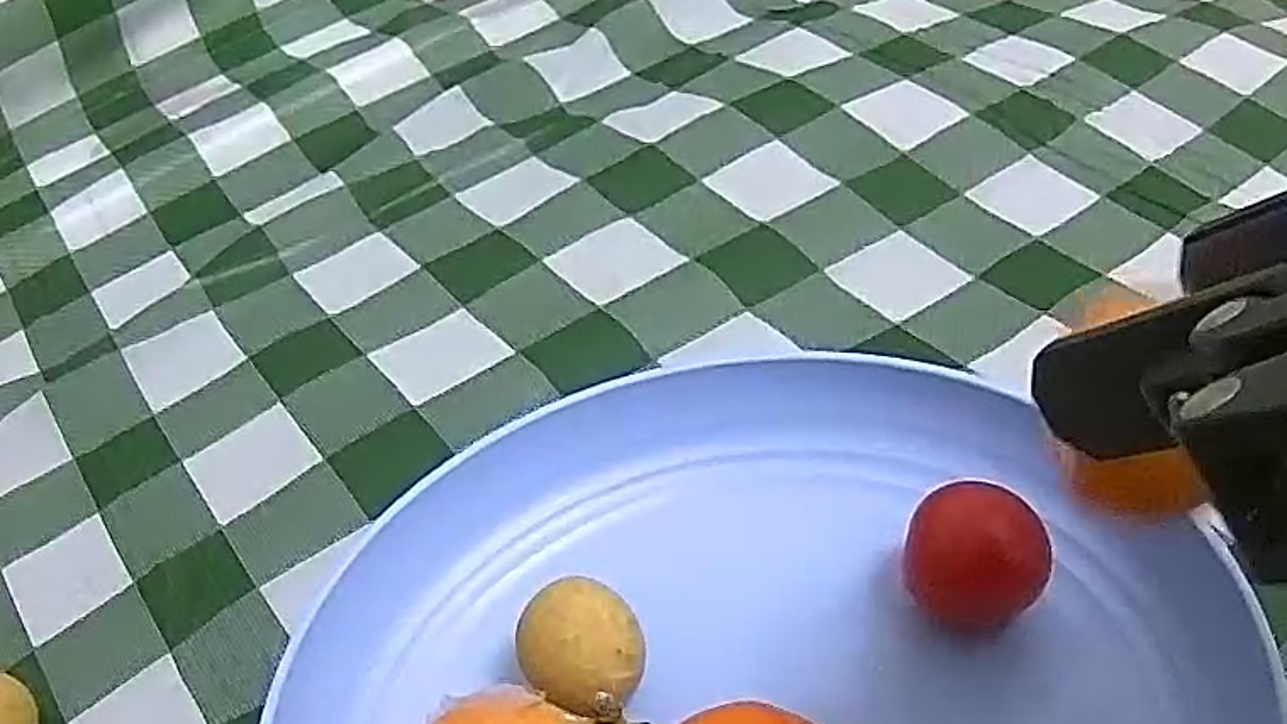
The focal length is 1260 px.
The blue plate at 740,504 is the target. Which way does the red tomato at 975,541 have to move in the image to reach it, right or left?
left
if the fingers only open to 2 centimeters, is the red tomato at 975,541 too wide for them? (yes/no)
yes
